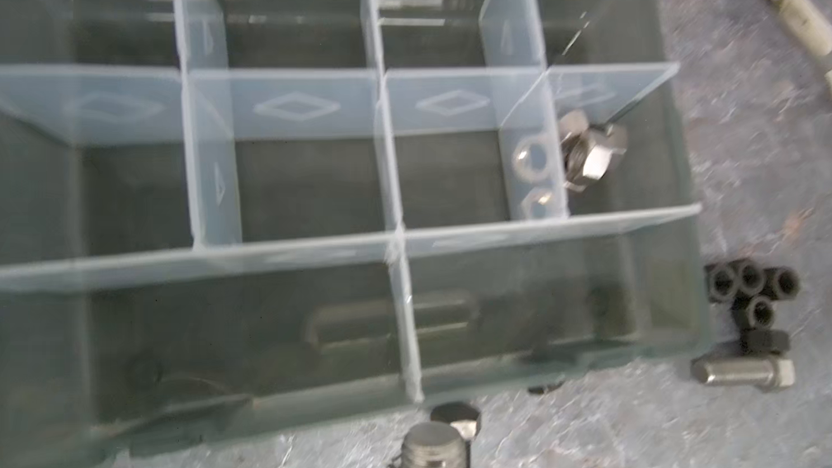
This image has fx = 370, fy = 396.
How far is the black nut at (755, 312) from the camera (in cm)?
22.9
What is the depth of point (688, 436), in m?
0.23
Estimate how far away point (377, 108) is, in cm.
15.8
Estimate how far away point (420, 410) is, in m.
0.20
